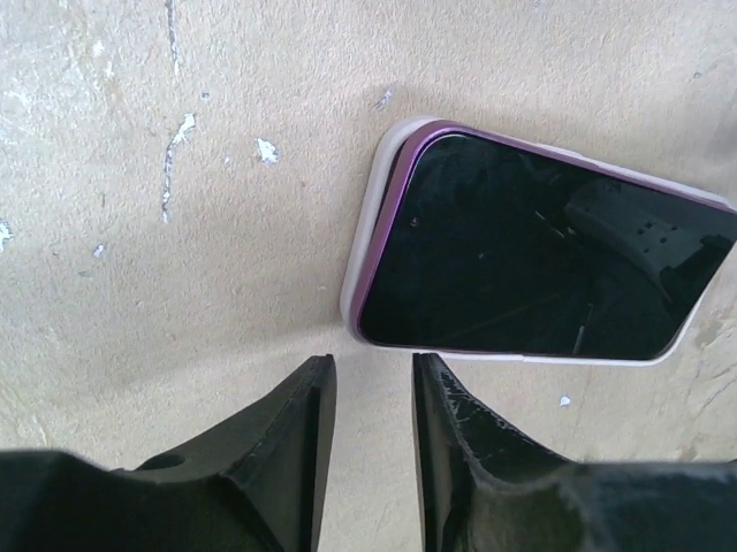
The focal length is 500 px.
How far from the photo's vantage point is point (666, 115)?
6.74 inches

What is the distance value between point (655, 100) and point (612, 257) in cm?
5.8

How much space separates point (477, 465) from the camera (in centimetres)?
6.7

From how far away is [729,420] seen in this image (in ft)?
0.845

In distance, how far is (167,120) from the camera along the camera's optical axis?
132 mm

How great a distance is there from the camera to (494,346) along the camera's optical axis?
171 millimetres

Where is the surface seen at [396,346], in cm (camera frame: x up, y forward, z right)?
(-2.3, 16.0, 0.9)

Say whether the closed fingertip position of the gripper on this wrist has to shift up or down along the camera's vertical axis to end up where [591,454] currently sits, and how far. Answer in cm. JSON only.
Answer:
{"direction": "down", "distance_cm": 6.2}

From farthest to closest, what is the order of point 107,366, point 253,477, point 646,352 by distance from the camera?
point 646,352, point 107,366, point 253,477

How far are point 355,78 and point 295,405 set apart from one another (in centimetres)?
9.1

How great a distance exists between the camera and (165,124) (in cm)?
13.2

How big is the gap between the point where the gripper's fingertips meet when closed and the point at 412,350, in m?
0.020

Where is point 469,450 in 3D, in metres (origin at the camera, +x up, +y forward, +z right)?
(-0.027, 0.075, 0.016)

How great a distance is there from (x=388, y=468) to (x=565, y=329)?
0.296 feet

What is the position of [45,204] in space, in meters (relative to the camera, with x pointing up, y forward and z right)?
(0.018, 0.132, -0.083)

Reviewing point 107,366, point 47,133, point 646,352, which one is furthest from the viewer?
point 646,352

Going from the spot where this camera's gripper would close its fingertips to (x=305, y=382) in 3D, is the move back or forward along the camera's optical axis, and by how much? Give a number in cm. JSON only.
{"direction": "back", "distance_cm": 3.2}

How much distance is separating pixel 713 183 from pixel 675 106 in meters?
0.041

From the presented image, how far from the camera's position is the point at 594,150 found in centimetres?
16.9

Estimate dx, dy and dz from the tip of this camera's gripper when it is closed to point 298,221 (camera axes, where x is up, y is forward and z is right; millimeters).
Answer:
(43, 3, -23)

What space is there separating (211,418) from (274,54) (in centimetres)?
11.6

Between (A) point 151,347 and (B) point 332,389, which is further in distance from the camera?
(A) point 151,347

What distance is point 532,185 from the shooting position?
145 millimetres

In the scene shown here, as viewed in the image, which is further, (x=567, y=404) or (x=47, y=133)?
(x=567, y=404)

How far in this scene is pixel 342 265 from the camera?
16.0 cm

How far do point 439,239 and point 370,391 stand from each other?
0.069 meters

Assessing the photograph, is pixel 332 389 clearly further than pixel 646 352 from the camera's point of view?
No
